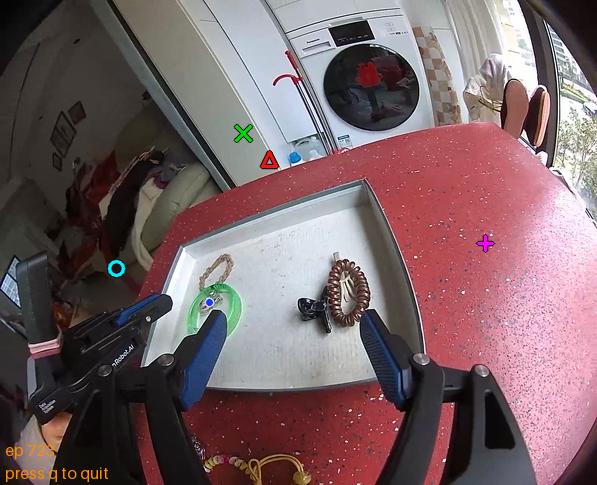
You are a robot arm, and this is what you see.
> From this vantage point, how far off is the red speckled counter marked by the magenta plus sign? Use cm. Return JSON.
{"answer_cm": 16.8}
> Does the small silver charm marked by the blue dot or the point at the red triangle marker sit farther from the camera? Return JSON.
{"answer": "point at the red triangle marker"}
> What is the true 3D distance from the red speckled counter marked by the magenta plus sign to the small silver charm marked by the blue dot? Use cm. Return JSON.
{"answer_cm": 31.5}
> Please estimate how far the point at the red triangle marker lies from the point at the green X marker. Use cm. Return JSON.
{"answer_cm": 17.8}
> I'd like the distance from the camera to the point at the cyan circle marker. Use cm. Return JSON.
{"answer_cm": 104.8}
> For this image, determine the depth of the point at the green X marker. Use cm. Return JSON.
{"answer_cm": 89.1}
